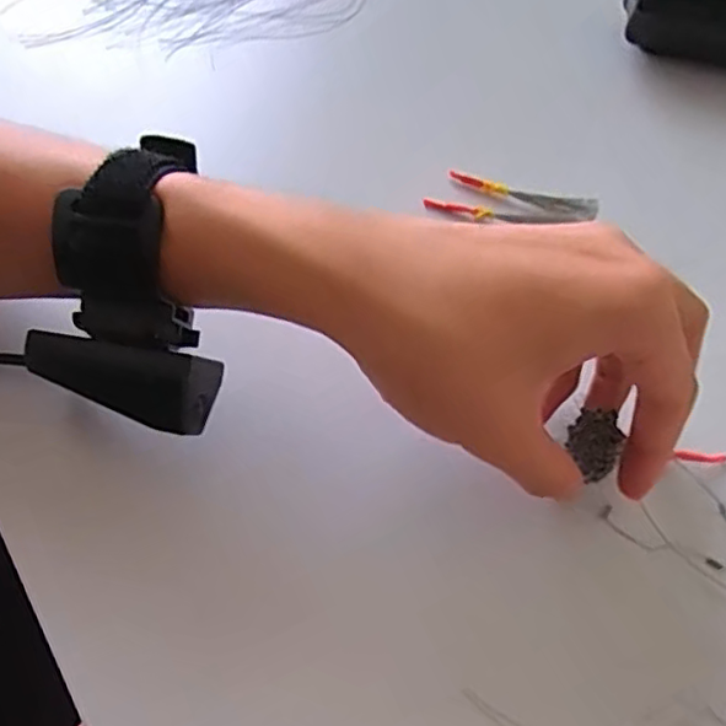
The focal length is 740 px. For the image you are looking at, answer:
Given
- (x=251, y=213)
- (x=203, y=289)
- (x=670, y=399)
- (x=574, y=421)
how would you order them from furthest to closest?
1. (x=574, y=421)
2. (x=670, y=399)
3. (x=203, y=289)
4. (x=251, y=213)

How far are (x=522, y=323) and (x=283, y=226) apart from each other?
7.8 cm

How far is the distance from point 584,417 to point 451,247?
0.109 metres

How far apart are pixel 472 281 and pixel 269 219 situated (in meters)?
0.064

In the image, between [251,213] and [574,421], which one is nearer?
[251,213]

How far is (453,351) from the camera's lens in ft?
0.752

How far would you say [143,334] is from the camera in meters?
0.253

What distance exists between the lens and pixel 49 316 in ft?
0.918

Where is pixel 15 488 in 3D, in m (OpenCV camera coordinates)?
(-0.140, 0.050, 0.276)

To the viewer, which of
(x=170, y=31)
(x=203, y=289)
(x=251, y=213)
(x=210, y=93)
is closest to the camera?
(x=251, y=213)

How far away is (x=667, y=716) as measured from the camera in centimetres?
27.0

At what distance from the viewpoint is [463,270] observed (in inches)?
9.19

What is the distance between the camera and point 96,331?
0.254 metres

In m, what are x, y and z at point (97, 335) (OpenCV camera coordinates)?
(-0.096, -0.010, 0.255)

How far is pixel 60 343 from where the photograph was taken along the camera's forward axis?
10.08 inches

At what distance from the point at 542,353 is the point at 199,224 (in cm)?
11.2

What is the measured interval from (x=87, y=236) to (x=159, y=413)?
6.5 cm

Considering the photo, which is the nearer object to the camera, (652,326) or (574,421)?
(652,326)

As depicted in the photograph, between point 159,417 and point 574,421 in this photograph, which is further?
point 574,421

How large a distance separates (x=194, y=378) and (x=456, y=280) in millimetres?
94

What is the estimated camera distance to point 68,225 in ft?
0.737

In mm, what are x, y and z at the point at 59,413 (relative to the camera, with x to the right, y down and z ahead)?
(-124, 20, 283)

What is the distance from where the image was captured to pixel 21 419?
0.280 m
